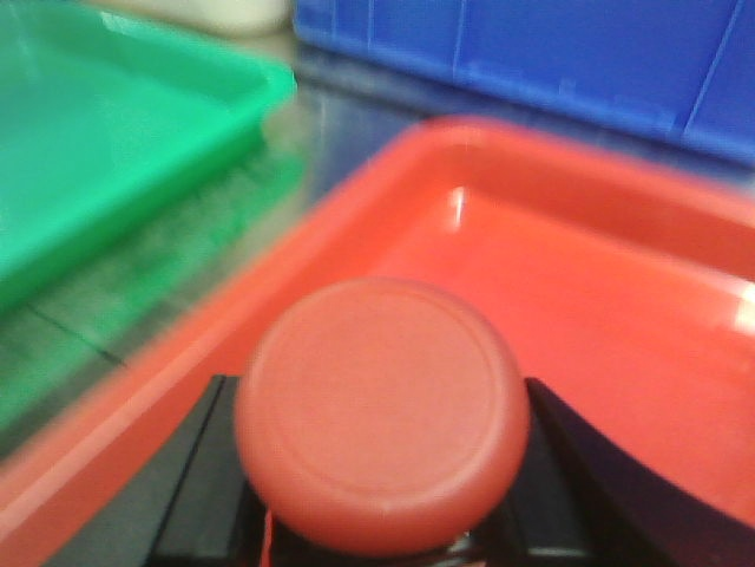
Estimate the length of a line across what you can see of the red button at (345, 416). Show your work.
Actual size ≈ 4.3 cm
Edges: (235, 416), (529, 416)
Apparent size = 529 − 235 = 294 px
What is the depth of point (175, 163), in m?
0.259
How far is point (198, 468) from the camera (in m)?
0.088
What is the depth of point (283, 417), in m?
0.075
